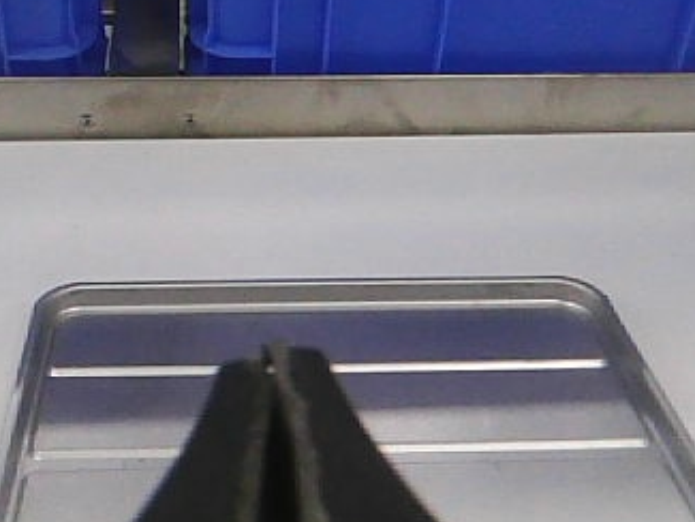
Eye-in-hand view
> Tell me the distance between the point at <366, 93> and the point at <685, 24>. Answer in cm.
around 17.8 centimeters
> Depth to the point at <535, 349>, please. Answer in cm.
around 43.6 centimeters
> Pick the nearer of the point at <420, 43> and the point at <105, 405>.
the point at <105, 405>
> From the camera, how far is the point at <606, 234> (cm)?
around 52.0 centimeters
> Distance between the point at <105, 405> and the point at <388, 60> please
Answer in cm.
around 27.8 centimeters
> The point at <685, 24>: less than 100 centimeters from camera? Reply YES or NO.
YES
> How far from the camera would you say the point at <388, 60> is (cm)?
around 58.4 centimeters
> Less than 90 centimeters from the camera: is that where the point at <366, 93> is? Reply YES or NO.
YES
